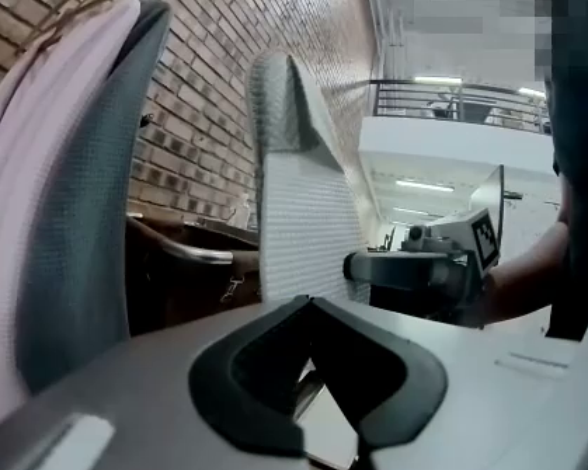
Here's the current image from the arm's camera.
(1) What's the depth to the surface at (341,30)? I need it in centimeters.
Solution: Roughly 155cm.
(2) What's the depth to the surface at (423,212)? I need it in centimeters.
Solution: Roughly 498cm.
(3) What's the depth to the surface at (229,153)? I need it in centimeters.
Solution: Roughly 86cm.
